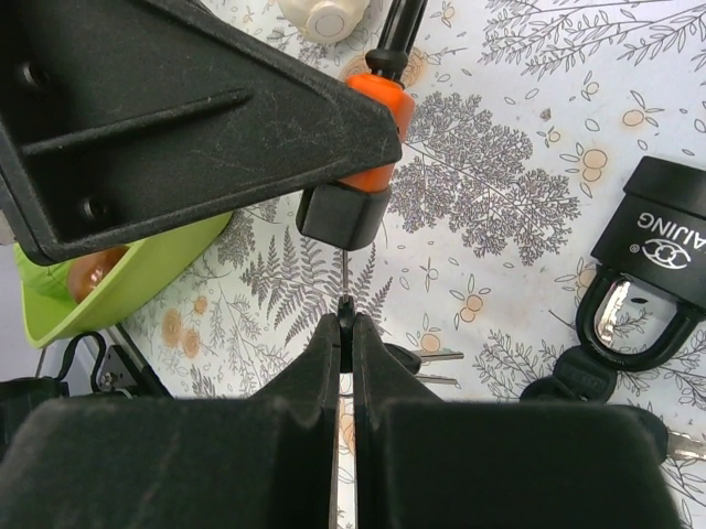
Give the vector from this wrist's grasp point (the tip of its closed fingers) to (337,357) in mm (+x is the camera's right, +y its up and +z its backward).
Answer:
(-3, -2, 46)

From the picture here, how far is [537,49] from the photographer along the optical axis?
239 millimetres

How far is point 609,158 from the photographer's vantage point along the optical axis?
0.21 m

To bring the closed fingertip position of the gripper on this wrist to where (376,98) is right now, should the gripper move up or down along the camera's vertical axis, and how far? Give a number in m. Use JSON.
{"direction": "up", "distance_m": 0.059}

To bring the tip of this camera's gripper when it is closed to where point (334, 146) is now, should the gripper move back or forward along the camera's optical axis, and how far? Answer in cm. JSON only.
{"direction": "back", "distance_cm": 5.0}

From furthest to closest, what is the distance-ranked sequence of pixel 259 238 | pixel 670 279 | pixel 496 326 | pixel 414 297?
pixel 259 238 > pixel 414 297 > pixel 496 326 > pixel 670 279

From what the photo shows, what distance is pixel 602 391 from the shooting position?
19.7 centimetres

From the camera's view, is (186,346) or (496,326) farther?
(186,346)

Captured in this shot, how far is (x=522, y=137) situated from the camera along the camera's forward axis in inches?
9.40

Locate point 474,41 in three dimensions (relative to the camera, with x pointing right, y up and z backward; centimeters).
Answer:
(7.4, 14.0, -26.3)

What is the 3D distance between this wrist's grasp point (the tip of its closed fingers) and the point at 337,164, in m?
0.07

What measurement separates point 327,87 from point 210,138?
1.16 inches

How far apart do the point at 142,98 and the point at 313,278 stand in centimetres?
23.4

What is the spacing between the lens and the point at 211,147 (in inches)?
3.95

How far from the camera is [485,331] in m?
0.24

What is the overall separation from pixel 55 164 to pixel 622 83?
239 millimetres

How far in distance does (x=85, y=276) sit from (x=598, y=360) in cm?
45.9

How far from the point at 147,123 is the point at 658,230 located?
0.614 feet

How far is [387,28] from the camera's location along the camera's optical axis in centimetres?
10.3

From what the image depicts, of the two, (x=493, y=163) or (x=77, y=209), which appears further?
(x=493, y=163)

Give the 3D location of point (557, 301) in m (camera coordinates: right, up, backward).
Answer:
(0.104, -0.016, -0.219)

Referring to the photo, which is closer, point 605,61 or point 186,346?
point 605,61

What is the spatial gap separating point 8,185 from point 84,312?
1.187ft

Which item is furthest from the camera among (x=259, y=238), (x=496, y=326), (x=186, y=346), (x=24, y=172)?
(x=186, y=346)

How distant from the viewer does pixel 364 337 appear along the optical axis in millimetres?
118

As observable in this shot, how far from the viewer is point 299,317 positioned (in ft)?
1.09

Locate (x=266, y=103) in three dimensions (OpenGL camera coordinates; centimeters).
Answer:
(-2.0, 3.8, -9.7)
